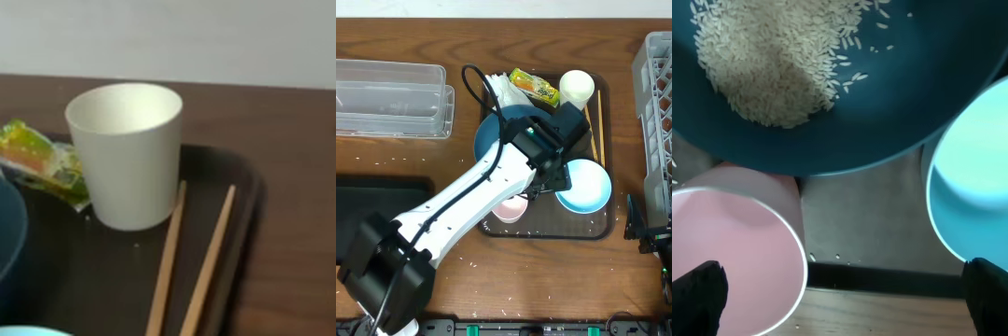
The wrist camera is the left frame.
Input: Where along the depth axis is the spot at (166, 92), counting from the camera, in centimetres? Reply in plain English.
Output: From the viewpoint of this photo, the spot at (166, 92) is 39.9 cm away.
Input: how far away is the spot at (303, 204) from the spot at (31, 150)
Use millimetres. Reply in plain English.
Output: The straight-line distance between the spot at (31, 150) and the spot at (303, 204) is 221 mm.
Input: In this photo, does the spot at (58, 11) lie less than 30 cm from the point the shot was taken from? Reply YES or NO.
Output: NO.
